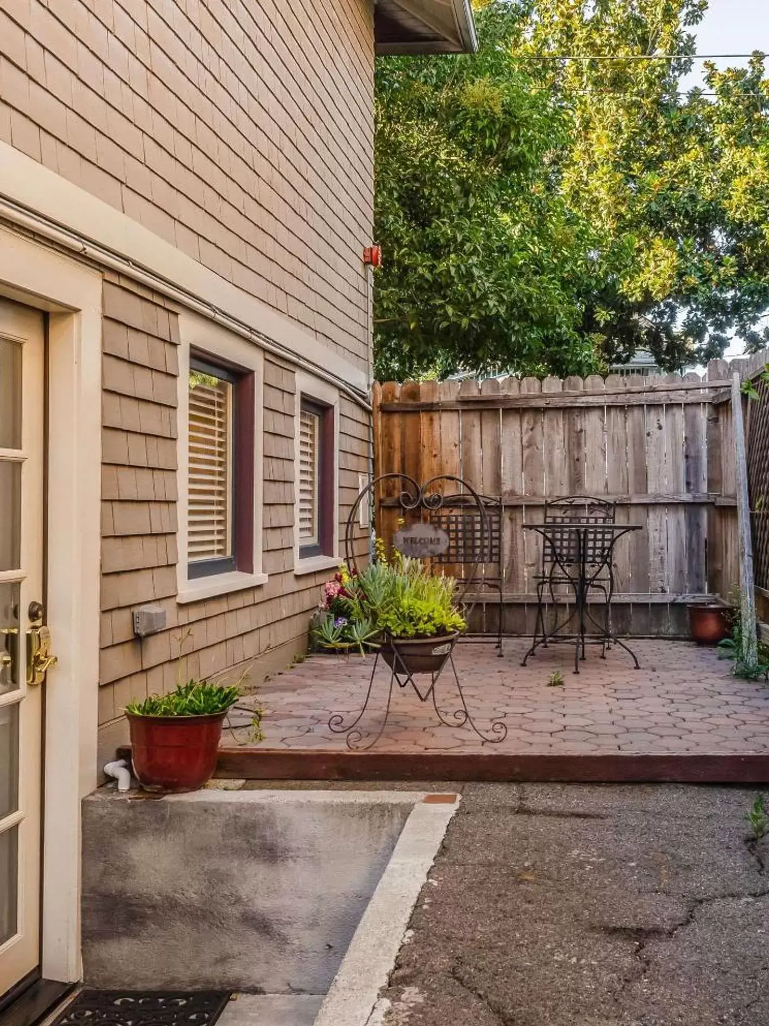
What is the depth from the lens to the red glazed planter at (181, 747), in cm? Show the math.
Edge pixels: (126, 715), (225, 715)
Real size across the line of sight ~ 37.2 cm
Size in the image = 225 - 126 = 99 px
Focal length ~ 960 px
Distance = focal length * real size / size in the image = 960 * 37.2 / 99 = 360.7 cm
